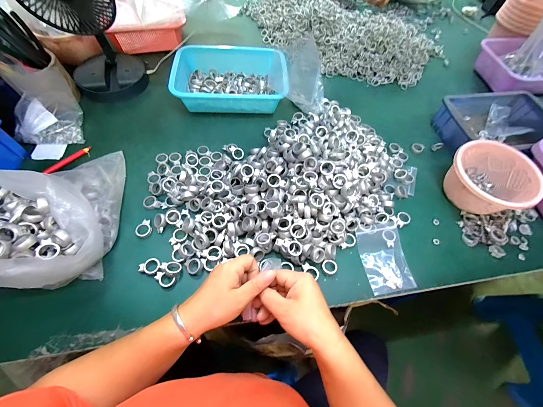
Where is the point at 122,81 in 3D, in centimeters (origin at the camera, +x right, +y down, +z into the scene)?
(-36.5, -29.8, 58.1)

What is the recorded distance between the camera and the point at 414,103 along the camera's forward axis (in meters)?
0.65

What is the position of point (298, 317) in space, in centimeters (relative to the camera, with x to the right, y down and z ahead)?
(3.0, 12.8, 26.8)

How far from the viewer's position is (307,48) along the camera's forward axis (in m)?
0.69

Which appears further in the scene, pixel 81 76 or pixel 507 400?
pixel 507 400

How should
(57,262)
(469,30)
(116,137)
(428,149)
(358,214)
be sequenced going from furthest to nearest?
1. (469,30)
2. (428,149)
3. (116,137)
4. (358,214)
5. (57,262)

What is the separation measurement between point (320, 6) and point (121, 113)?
2.049 feet

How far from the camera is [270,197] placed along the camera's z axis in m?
0.43

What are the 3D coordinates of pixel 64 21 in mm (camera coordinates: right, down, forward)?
(-407, -358, 469)

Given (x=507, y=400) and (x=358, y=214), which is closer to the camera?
(x=358, y=214)

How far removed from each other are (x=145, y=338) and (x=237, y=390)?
0.12 metres

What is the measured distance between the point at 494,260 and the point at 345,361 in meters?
0.39

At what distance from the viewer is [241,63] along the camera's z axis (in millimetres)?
652

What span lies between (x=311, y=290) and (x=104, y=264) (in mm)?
351

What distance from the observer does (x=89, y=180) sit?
0.44m

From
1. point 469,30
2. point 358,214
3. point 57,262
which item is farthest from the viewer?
point 469,30

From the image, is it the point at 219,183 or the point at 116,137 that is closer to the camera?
the point at 219,183

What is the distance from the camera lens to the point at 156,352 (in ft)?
0.85

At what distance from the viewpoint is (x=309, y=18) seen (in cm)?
68.4

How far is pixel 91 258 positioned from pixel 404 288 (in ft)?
1.68

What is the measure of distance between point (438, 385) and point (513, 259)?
816mm

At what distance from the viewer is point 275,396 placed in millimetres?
285

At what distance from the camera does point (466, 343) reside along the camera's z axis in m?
0.97
